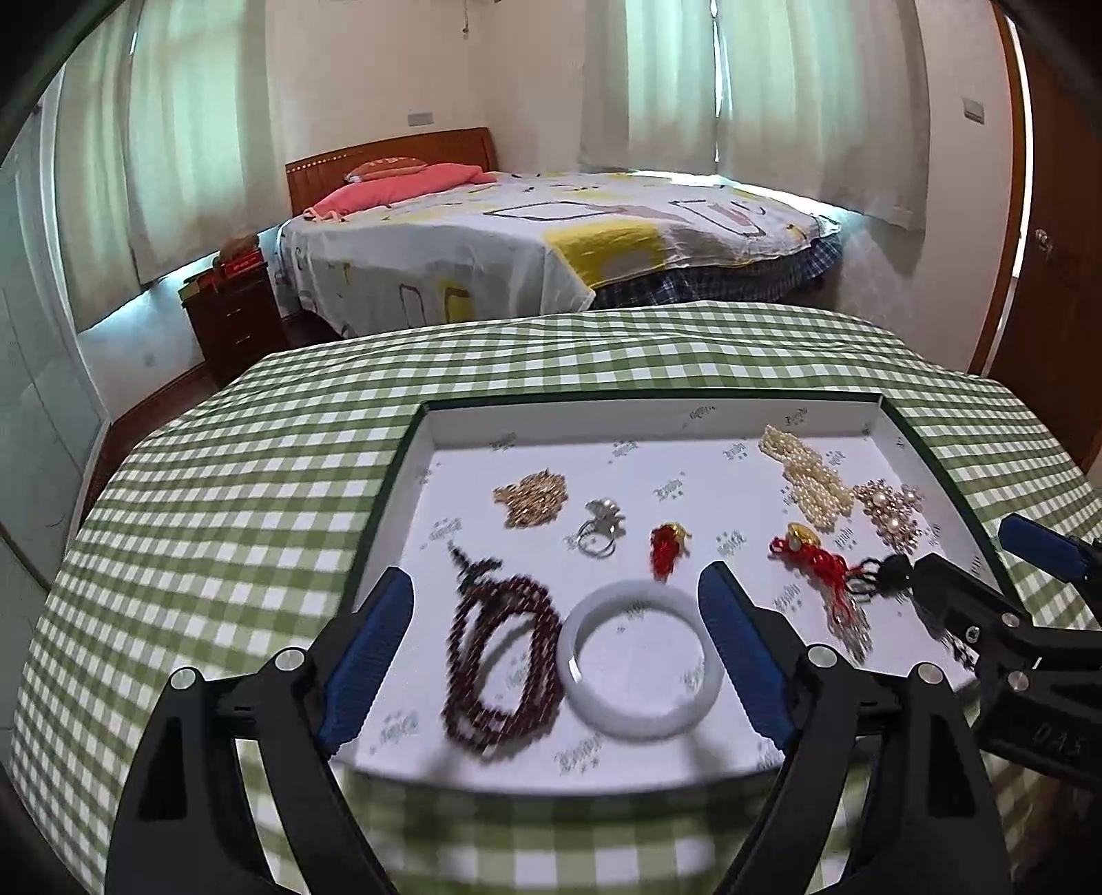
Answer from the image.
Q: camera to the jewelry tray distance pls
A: 9.9 inches
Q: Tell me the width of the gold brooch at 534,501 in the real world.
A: 1.3 inches
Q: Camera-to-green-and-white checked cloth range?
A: 8.1 inches
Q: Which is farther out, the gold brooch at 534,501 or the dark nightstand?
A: the dark nightstand
